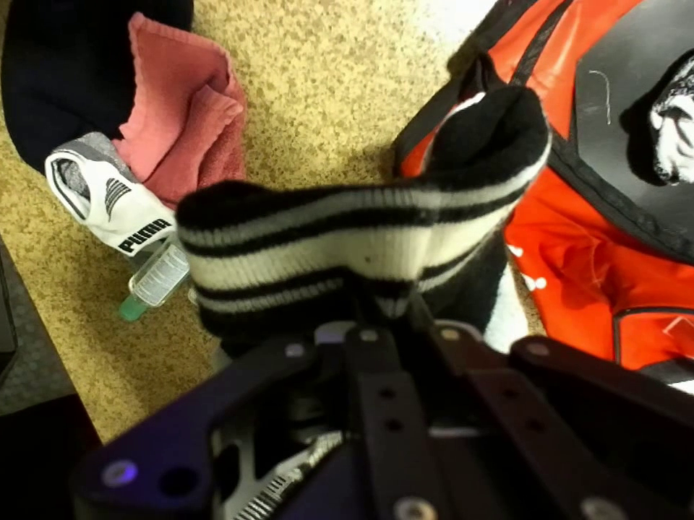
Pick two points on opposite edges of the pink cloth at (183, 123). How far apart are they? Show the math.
Physical size ≈ 14.9 cm
Endpoints: (172, 207), (195, 35)
Apparent size = √((195 - 172)² + (207 - 35)²) = 174 px
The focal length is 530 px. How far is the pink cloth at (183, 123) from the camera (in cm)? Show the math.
Distance = focal length · physical size / apparent size = 530 · 14.9 / 174 = 45.4 cm
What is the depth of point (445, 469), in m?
0.087
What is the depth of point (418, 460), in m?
0.078
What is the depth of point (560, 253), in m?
0.427
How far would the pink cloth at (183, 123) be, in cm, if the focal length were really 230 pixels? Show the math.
Distance = focal length · physical size / apparent size = 230 · 14.9 / 174 = 19.7 cm
